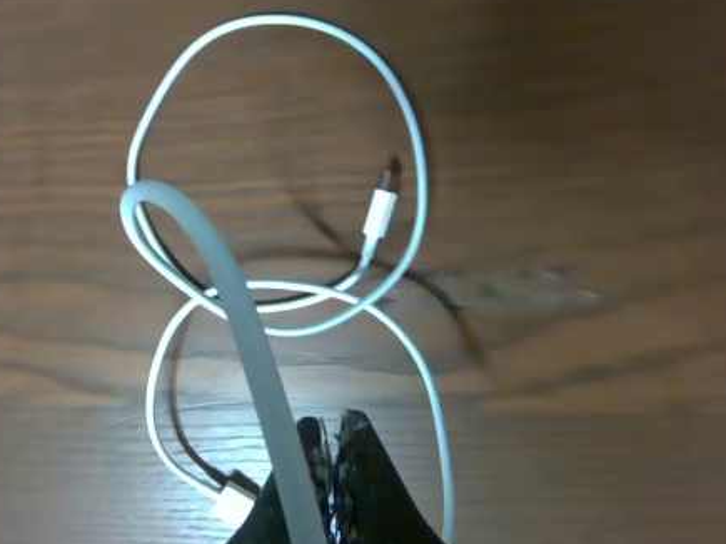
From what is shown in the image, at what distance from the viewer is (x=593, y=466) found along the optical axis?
0.212 m

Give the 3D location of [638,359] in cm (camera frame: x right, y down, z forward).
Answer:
(10.1, 3.2, 20.7)

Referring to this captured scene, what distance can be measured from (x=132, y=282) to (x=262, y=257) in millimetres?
54

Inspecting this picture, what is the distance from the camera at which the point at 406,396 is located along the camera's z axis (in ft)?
0.692

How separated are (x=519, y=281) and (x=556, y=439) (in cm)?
6.3

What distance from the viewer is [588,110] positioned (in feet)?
0.643

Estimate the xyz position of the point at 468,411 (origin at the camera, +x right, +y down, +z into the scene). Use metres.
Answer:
(0.040, 0.053, 0.211)

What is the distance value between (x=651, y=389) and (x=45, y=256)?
0.786 feet

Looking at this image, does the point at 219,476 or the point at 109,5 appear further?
the point at 219,476

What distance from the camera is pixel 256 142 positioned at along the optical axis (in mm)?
201

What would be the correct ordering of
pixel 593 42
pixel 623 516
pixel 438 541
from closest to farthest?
pixel 438 541 < pixel 593 42 < pixel 623 516

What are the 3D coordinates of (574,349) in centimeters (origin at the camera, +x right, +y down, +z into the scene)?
(7.8, 2.9, 20.7)

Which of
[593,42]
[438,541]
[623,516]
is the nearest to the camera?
[438,541]

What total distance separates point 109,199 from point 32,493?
133 mm

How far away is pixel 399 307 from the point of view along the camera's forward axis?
0.679ft

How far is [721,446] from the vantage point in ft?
0.688

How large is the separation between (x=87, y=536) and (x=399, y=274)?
6.93 inches

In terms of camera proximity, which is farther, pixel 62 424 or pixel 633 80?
pixel 62 424

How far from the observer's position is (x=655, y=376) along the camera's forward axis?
20.7cm

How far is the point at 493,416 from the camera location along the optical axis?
211 millimetres

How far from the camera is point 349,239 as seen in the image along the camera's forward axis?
20.4 centimetres

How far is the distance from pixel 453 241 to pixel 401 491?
140mm

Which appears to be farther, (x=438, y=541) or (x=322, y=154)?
(x=322, y=154)
